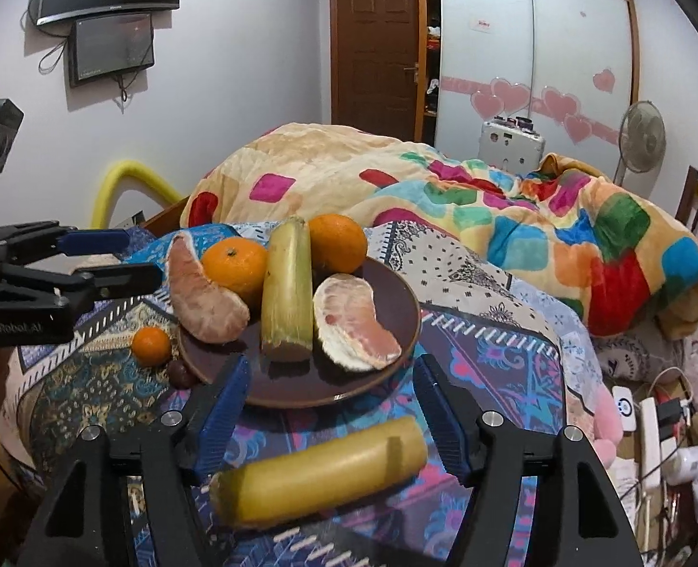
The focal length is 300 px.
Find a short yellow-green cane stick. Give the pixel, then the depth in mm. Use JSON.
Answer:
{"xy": [287, 290], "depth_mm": 198}

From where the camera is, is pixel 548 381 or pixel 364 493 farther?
pixel 548 381

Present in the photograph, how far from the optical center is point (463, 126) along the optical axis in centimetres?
167.0

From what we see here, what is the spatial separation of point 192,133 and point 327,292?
153.0cm

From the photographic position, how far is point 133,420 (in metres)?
0.152

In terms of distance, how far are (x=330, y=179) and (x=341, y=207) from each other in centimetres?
8.9

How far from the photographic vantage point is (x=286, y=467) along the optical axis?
0.122m

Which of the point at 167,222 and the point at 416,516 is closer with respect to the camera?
the point at 416,516

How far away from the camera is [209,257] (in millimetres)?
220

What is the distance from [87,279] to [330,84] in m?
2.885

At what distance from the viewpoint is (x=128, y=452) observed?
0.173 feet

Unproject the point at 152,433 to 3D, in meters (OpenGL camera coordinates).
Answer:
(-0.051, -0.040, -0.058)

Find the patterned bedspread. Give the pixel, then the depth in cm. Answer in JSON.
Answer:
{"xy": [492, 352], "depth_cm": 22.2}

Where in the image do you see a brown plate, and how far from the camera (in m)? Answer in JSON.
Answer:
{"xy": [400, 299], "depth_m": 0.249}

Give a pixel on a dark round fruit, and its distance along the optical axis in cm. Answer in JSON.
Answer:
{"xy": [180, 375], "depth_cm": 18.1}

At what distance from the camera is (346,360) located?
0.180 meters

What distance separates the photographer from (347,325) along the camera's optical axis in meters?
0.203

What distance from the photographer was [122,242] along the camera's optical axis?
17.0 centimetres

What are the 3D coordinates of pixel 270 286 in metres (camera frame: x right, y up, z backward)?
(-0.055, -0.002, -0.203)

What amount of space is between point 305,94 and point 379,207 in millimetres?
2292

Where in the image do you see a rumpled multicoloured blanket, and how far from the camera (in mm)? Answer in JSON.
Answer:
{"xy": [506, 218], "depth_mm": 502}

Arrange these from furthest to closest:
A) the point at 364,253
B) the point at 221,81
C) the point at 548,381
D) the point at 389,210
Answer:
the point at 221,81 > the point at 389,210 > the point at 364,253 > the point at 548,381

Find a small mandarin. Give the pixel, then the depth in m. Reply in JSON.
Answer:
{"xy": [151, 346], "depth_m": 0.185}
